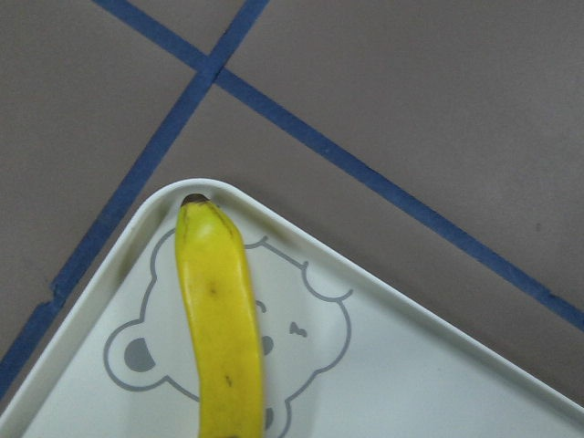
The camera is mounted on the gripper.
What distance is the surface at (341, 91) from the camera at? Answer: 0.229 metres.
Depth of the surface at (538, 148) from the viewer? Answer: 0.249 metres.
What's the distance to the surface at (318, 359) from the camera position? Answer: 0.223 metres.
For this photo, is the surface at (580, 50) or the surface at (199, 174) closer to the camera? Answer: The surface at (199, 174).
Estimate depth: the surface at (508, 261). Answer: 0.245 metres.
